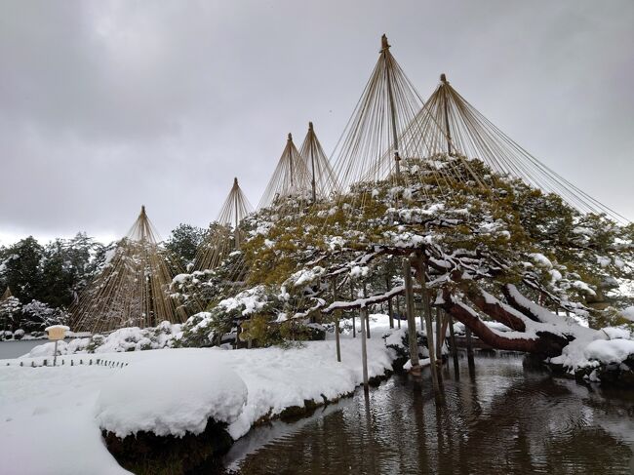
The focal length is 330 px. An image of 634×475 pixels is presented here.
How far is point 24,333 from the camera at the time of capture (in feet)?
76.2

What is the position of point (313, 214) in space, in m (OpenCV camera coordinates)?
(-0.10, -0.70, 9.95)

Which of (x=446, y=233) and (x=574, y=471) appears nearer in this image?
(x=574, y=471)

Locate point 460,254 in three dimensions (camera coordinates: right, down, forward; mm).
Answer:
(4371, 504, 10164)

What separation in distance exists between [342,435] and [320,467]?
4.66 feet

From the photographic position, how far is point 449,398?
28.0 ft

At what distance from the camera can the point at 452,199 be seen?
720 cm

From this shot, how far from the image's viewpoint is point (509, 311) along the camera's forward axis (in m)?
12.1

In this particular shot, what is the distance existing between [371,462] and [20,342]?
20026 millimetres

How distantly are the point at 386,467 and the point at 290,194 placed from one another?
29.0 ft

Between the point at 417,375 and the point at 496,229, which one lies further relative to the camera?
the point at 417,375

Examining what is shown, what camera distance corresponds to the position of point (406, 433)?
597cm

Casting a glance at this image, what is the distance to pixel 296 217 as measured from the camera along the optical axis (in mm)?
11992

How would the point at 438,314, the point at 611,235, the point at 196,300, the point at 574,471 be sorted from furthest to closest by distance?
the point at 196,300, the point at 438,314, the point at 611,235, the point at 574,471

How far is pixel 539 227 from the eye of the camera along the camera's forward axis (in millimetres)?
9367

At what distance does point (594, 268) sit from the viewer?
978cm

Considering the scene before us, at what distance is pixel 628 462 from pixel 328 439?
420 centimetres

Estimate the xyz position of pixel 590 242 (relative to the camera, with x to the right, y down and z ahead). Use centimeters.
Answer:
(746, 13, 912)

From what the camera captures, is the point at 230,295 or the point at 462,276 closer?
the point at 462,276

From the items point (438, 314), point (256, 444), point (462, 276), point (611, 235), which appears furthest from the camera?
point (438, 314)

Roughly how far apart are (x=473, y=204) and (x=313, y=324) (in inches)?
405

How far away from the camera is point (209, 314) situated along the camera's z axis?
1305cm

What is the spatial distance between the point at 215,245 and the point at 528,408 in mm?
12354
